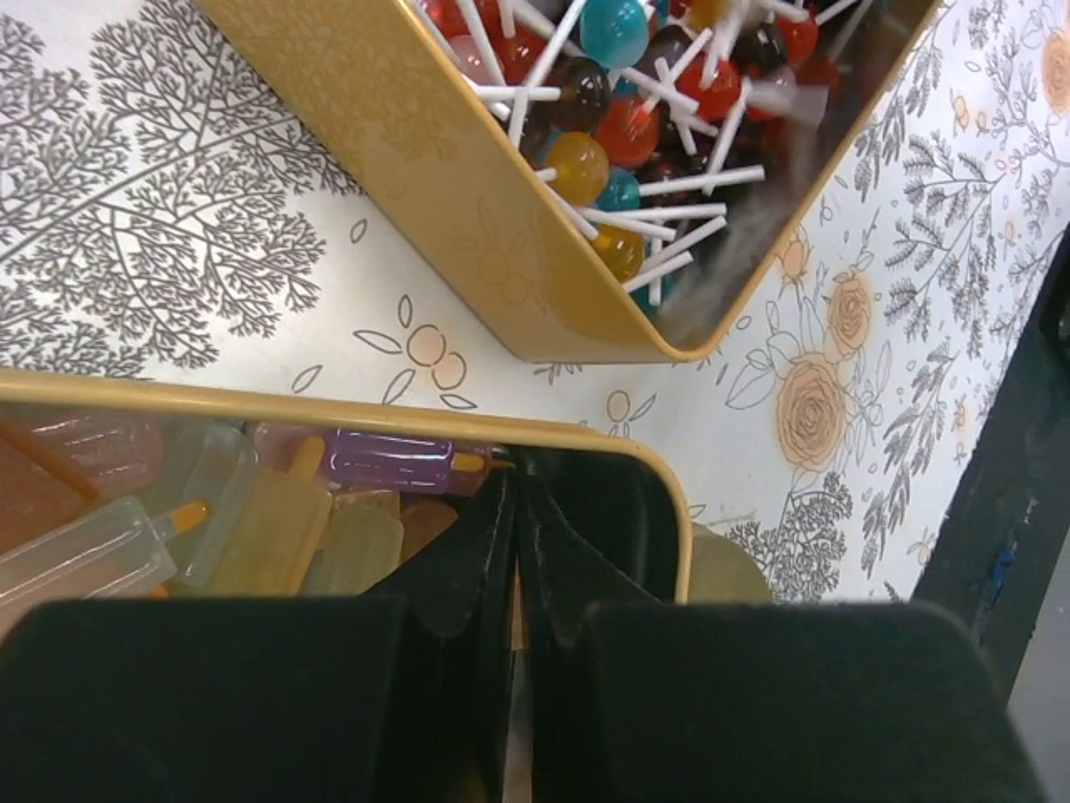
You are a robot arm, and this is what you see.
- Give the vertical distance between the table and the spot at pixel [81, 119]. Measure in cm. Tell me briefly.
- It's 0.0 centimetres up.
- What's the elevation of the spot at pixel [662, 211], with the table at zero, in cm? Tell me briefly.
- Its height is 2.4 centimetres.
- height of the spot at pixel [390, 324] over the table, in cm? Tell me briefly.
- Its height is 0.0 centimetres.
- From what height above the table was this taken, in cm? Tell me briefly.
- It's 13.6 centimetres up.
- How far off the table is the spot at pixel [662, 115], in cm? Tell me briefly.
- It's 2.4 centimetres up.
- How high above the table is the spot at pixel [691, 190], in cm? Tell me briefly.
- Its height is 2.2 centimetres.
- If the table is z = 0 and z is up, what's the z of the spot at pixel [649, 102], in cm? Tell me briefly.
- It's 2.6 centimetres up.
